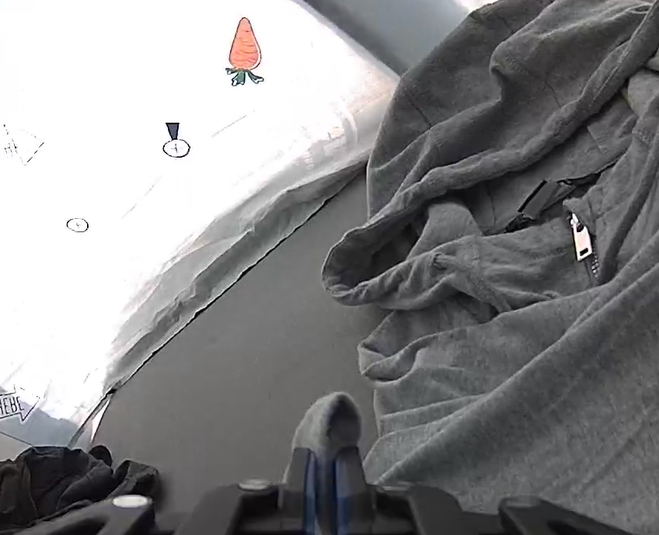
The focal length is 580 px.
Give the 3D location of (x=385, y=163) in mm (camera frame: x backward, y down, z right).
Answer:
(-407, -74, 39)

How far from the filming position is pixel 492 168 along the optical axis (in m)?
0.328

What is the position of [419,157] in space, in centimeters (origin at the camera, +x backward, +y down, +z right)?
(-37.9, -7.4, 5.9)

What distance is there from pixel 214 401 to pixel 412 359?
0.283 m

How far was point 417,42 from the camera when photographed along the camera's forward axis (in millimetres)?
428

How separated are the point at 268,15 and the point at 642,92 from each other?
11.37 inches

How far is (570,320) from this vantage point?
0.726ft

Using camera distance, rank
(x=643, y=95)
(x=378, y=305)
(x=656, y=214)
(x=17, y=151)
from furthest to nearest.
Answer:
(x=17, y=151) → (x=378, y=305) → (x=643, y=95) → (x=656, y=214)

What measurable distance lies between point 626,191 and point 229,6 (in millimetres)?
329

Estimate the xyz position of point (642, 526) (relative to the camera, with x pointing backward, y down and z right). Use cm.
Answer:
(-14.4, 7.6, 9.5)

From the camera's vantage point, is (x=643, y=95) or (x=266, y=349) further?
(x=266, y=349)

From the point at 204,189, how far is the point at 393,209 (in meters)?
0.298

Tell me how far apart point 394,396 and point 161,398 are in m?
0.449

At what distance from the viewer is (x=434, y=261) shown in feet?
1.003

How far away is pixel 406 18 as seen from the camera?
1.362 ft

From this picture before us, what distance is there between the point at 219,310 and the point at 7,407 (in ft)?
1.511

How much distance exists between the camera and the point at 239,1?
41.9cm

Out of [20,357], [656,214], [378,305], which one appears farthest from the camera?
[20,357]

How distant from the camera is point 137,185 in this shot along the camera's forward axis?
0.598 meters

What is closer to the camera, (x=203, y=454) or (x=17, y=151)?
(x=203, y=454)

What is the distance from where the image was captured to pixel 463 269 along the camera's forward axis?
27.9 centimetres

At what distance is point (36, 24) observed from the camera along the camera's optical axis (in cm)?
42.7

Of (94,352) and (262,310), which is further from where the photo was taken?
(94,352)
